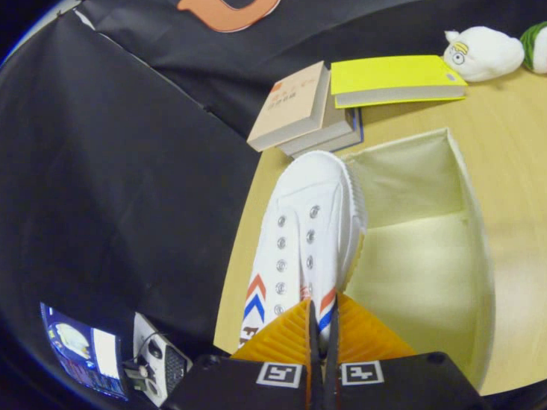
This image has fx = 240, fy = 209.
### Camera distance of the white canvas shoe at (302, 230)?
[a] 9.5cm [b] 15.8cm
[b] 15.8cm

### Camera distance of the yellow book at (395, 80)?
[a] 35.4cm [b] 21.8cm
[a] 35.4cm

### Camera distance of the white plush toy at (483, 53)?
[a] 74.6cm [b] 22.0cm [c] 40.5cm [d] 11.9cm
[b] 22.0cm

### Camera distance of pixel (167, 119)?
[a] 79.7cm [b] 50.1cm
[a] 79.7cm

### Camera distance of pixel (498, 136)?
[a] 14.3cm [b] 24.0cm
[b] 24.0cm

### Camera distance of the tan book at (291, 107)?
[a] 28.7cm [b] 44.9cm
[b] 44.9cm

